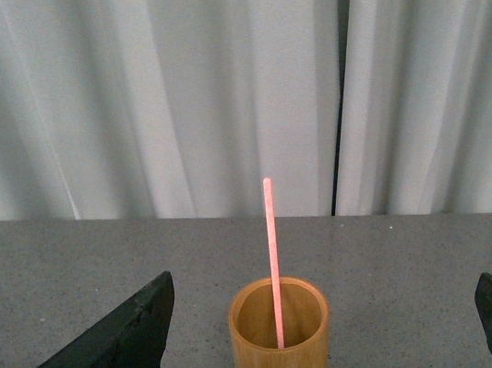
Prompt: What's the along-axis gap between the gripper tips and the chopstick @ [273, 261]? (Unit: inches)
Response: About 6.7 inches

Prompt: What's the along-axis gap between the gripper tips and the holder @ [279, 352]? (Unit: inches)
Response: About 3.7 inches

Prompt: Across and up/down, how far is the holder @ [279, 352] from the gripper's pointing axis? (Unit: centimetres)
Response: 1.4 centimetres left, 15.4 centimetres down

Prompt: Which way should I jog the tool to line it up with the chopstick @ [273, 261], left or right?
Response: Left

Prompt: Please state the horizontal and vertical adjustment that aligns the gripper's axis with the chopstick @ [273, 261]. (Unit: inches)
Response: 0.8 inches left, 5.2 inches down

